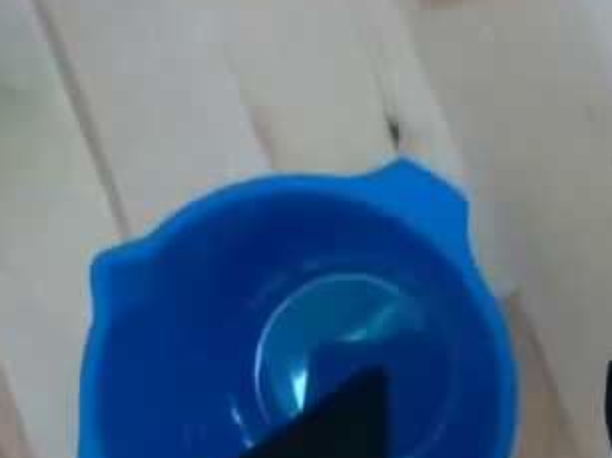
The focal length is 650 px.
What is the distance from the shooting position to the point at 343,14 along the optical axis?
171 mm

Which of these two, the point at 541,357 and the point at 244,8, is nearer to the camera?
the point at 541,357

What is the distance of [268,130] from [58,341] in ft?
0.256

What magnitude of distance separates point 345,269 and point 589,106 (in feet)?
0.235

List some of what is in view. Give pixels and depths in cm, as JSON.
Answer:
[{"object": "blue measuring cup", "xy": [292, 363], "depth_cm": 16.1}]

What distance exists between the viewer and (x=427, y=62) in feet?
0.535

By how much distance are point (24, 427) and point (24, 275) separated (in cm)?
4.0

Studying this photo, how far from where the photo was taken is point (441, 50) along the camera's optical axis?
16.2 centimetres

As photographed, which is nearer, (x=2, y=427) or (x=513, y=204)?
(x=513, y=204)

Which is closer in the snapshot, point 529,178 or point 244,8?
point 529,178

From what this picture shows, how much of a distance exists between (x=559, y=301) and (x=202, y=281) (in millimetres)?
82

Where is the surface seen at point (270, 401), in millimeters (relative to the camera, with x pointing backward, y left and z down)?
(-160, 8, 42)

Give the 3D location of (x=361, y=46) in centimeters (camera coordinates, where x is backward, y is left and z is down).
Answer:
(-16.8, -1.5, -4.6)

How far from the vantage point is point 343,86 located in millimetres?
168

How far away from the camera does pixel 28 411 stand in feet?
0.600

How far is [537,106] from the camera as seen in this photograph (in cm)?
15.4

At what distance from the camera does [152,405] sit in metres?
0.136

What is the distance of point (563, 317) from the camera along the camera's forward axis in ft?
0.479
